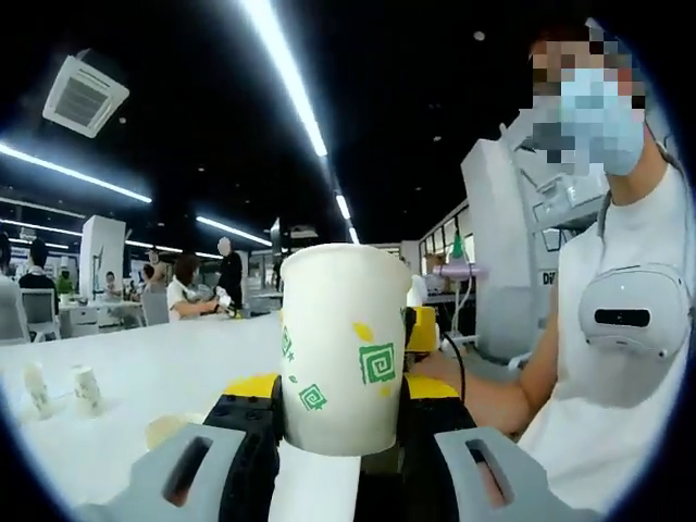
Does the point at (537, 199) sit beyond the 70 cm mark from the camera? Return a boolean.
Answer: True
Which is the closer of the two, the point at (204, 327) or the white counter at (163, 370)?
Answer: The white counter at (163, 370).
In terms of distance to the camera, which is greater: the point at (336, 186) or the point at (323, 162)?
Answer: The point at (336, 186).
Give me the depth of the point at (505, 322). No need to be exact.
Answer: 113 cm.
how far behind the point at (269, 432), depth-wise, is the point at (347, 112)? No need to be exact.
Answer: 200 cm.
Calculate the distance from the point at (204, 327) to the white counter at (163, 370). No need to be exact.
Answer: 64 cm.
